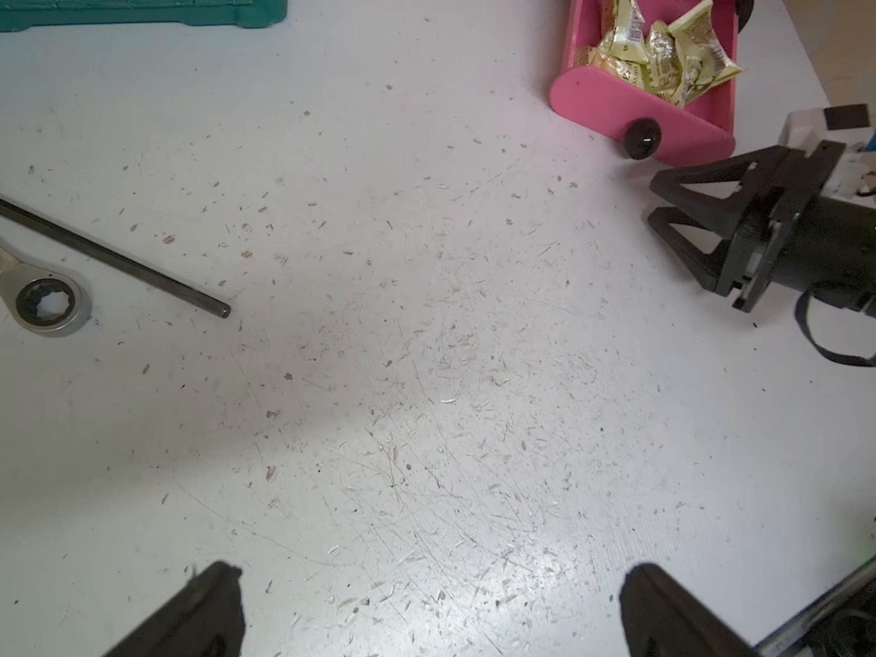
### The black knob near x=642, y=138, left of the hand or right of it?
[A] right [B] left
[A]

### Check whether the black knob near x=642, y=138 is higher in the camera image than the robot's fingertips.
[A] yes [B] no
[A]

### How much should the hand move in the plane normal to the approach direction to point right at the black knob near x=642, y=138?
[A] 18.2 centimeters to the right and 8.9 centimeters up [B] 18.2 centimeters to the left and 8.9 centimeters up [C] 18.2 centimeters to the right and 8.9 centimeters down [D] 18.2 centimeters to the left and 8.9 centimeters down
[A]

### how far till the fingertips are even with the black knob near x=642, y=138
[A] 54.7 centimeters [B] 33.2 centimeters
[B]

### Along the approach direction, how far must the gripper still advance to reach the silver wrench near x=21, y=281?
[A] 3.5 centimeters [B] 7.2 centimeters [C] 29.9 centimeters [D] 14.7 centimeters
[D]

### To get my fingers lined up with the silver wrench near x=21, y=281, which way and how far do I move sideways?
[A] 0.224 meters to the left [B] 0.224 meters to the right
[A]

